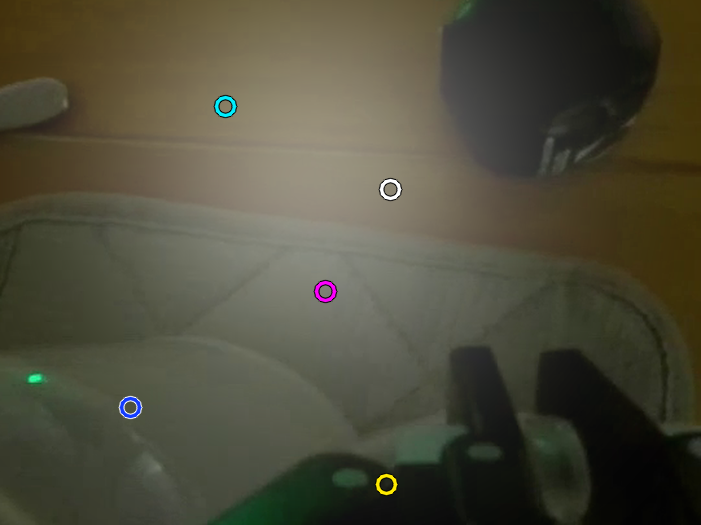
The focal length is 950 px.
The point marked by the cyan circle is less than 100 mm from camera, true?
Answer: no
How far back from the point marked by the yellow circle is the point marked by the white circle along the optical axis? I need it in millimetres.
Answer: 161 mm
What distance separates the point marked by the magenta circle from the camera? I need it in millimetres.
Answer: 272 mm
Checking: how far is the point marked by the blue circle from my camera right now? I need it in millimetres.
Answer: 148 mm
